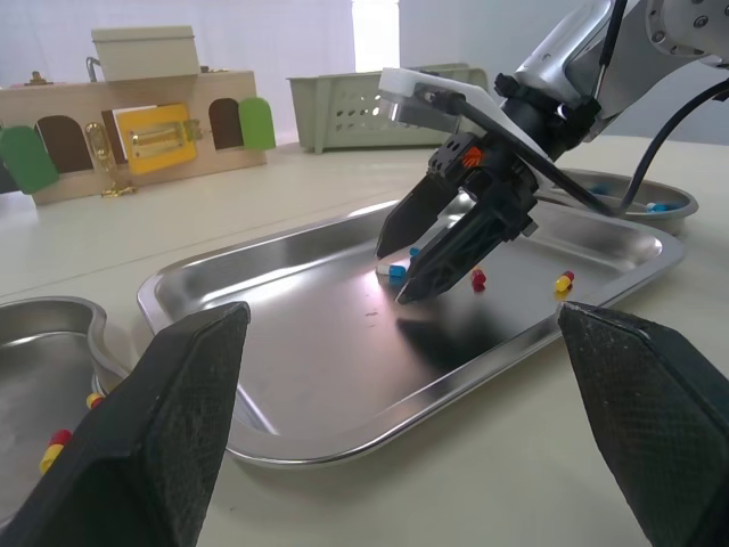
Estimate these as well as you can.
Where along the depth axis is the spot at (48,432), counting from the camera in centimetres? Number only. 19.1
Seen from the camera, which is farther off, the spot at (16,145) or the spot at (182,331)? spot at (16,145)
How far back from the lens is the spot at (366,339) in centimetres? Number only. 23.8
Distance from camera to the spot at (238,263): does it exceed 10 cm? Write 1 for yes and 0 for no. 1
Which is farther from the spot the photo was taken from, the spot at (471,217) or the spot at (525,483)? spot at (471,217)
